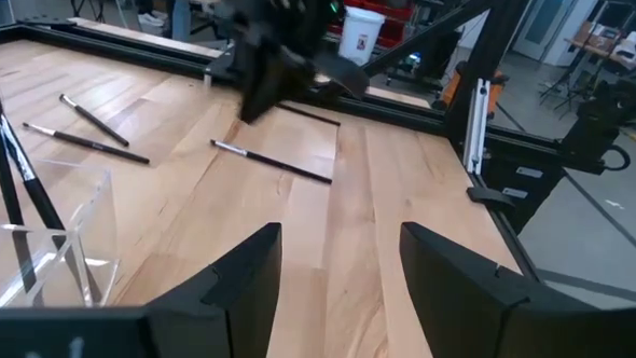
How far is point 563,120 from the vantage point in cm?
345.8

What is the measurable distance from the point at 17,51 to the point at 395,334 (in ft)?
2.087

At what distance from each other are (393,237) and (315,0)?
0.749ft

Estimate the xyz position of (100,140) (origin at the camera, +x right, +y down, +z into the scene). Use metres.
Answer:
(-0.234, -0.041, 0.370)

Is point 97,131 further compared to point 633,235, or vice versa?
point 633,235

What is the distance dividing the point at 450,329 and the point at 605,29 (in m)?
4.848

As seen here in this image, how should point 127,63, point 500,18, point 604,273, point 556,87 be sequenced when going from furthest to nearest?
point 556,87 → point 604,273 → point 127,63 → point 500,18

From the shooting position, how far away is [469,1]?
50.0 cm

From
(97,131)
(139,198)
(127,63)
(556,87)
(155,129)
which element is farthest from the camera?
(556,87)

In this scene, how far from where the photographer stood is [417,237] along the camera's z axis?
0.298ft

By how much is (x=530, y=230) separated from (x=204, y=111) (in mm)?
2015

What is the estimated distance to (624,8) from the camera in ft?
11.420

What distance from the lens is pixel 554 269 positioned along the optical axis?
170.1 centimetres

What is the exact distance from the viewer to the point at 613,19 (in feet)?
11.660

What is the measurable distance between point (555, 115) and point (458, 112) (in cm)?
366.9

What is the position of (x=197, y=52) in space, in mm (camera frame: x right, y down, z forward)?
(-229, -241, 658)

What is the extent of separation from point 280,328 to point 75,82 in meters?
0.446

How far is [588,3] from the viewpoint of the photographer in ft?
12.875

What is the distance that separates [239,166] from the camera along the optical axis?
0.388 meters

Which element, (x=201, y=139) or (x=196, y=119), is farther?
(x=196, y=119)

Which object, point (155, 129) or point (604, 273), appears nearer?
point (155, 129)

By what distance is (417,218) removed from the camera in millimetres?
384

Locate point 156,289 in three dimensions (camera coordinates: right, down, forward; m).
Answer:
(-0.113, 0.077, 0.241)
